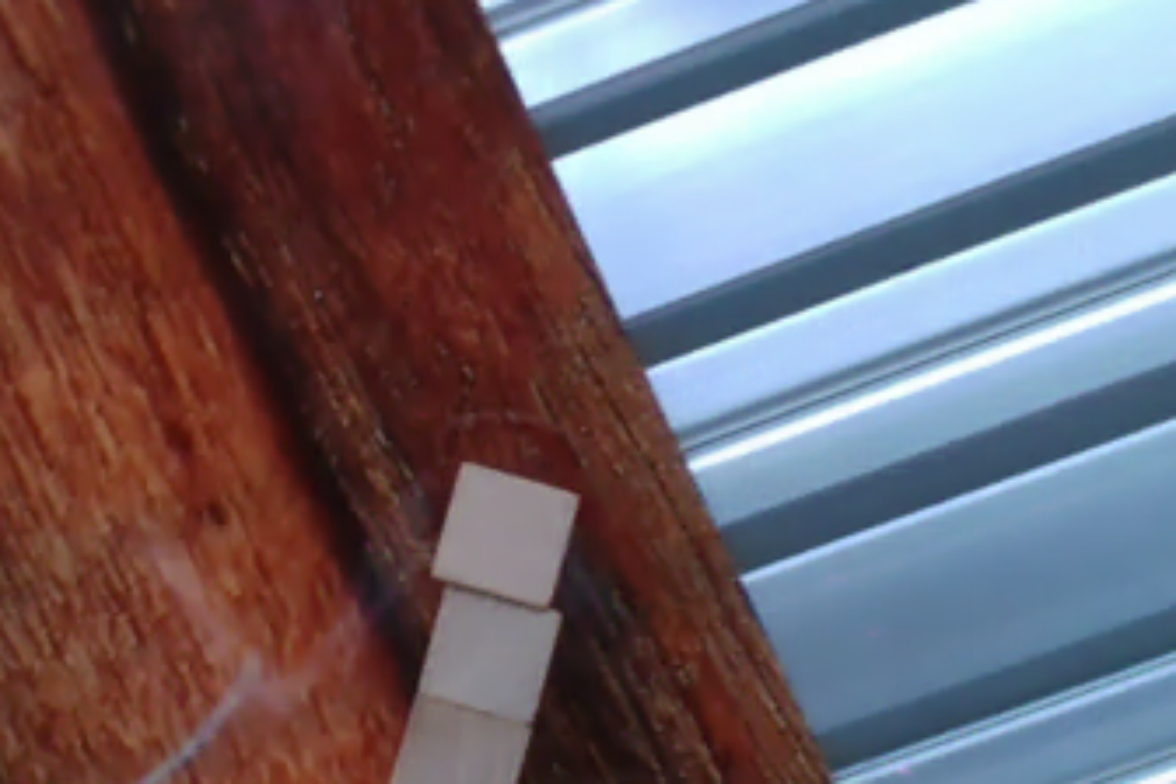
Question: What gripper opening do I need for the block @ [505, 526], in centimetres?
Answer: about 2.0 centimetres

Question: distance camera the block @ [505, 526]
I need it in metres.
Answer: about 0.255 metres

